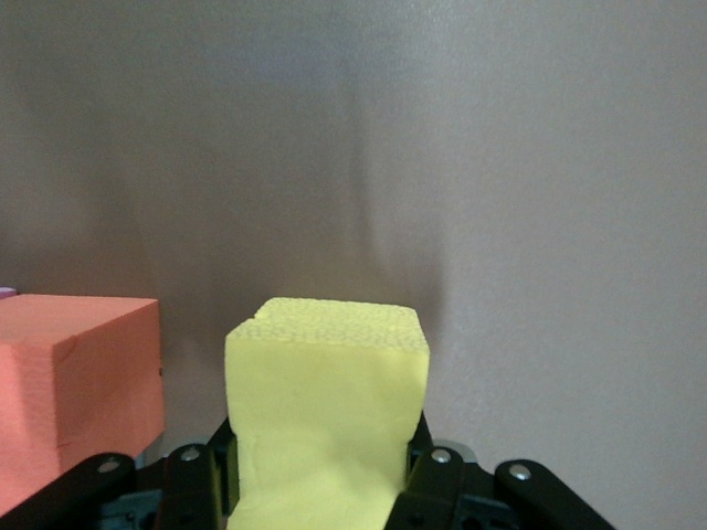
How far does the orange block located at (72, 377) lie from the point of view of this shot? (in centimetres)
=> 12.7 centimetres
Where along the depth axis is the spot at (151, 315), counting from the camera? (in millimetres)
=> 173 millimetres
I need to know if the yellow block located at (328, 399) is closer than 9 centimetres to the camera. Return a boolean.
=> False
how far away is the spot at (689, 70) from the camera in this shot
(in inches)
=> 6.4 inches
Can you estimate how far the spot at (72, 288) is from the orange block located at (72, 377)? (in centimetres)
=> 6.6 centimetres
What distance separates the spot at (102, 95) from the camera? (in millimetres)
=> 167 millimetres
